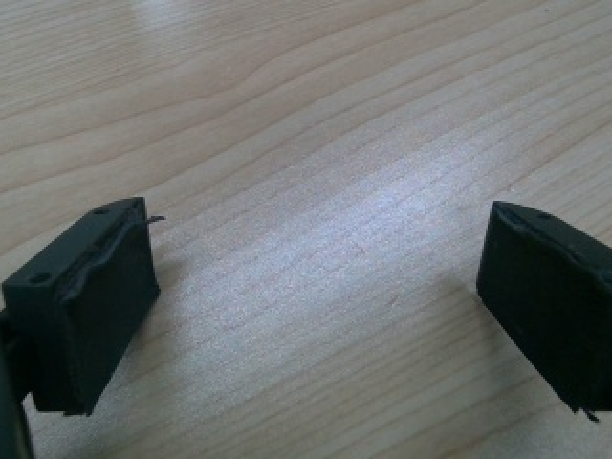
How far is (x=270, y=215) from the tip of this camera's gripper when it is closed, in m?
0.017

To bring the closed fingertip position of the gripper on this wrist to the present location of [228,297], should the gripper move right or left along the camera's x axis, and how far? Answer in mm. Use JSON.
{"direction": "left", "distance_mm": 25}

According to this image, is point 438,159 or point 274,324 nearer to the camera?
point 274,324

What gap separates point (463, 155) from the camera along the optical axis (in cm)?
12.6

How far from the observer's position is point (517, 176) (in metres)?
0.124

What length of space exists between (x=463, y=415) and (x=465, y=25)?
13.1 cm

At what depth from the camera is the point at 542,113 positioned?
0.136 meters

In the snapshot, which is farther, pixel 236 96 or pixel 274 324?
pixel 236 96

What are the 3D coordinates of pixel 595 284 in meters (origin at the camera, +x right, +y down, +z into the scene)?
(0.044, 0.008, 0.064)

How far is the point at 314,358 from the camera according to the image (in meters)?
0.098

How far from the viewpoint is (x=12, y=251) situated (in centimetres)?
10.3

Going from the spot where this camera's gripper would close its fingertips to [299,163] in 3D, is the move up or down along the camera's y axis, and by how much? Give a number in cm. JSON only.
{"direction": "up", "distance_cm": 2.1}

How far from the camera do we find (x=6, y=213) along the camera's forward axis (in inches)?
4.20

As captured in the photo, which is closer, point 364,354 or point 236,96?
point 364,354

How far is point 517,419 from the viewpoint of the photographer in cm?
9.5

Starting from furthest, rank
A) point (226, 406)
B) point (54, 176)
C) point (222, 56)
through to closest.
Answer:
1. point (222, 56)
2. point (54, 176)
3. point (226, 406)

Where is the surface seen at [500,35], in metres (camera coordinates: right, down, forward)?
(0.069, -0.070, 0.150)

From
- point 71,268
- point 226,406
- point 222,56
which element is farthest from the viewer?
point 222,56

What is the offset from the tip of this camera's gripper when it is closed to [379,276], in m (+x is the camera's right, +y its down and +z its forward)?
(0.013, 0.010, -0.004)

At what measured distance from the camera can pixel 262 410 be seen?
9.2 centimetres

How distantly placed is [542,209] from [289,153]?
0.074 metres

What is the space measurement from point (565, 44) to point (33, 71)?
181 mm

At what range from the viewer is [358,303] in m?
0.104

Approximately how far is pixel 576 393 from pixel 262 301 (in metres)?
0.065

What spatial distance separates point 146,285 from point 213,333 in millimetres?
19

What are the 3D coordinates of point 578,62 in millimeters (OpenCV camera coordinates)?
(95, -58, 147)
